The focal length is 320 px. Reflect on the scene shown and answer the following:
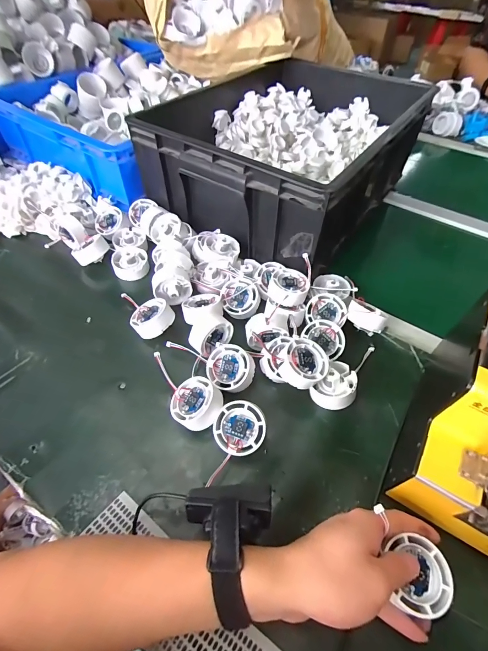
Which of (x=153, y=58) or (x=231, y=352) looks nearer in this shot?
(x=231, y=352)

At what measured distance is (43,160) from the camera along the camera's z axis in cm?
67.4

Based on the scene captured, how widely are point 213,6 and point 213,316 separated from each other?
26.93 inches

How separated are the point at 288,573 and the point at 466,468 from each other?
0.549 feet

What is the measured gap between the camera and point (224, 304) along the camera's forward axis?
1.499 feet

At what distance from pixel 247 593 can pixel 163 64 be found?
1.06 meters

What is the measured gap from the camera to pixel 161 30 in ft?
2.15

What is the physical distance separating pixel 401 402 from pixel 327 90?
2.213 feet

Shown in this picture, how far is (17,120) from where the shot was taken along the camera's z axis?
0.61 metres

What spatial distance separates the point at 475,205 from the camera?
2.972 feet

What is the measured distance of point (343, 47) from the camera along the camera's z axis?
3.164 feet

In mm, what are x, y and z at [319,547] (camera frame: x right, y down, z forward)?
(54, 160, 232)

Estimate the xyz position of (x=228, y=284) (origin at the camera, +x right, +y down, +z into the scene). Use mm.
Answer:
(-22, -58, 458)

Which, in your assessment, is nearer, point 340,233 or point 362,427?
point 362,427

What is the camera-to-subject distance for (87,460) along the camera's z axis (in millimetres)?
343

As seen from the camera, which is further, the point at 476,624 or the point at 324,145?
the point at 324,145

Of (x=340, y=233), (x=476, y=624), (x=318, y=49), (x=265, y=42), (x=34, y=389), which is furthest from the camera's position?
(x=318, y=49)

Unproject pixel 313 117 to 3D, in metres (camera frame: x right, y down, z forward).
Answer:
(0.149, -0.449, 0.694)

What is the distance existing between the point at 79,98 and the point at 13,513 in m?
1.00

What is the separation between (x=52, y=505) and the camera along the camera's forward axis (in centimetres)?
31.3

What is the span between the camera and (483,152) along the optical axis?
2.697 ft

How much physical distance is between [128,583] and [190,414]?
14.8cm

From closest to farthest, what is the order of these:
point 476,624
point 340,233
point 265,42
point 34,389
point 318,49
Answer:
1. point 476,624
2. point 34,389
3. point 340,233
4. point 265,42
5. point 318,49
